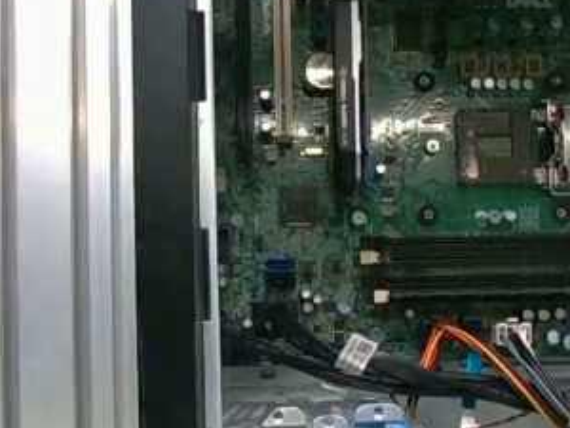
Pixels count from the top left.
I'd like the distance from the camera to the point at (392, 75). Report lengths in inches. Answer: 16.9 in
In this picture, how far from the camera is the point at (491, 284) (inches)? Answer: 15.7 in
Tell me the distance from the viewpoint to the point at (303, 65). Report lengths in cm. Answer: 42.9 cm
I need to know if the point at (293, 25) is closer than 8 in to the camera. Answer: no
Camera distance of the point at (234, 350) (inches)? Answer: 15.6 in
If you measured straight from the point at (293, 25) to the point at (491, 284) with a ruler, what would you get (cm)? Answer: 17.8 cm
